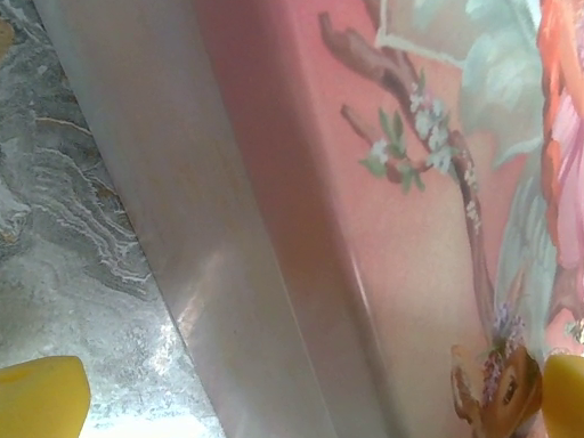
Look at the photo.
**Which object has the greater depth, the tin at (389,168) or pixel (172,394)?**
pixel (172,394)

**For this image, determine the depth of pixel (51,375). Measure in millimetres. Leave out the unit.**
84

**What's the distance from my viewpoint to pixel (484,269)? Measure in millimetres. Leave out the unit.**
81

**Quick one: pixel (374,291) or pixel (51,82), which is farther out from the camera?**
pixel (51,82)

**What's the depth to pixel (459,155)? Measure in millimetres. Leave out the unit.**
76

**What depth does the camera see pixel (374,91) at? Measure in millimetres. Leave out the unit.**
64

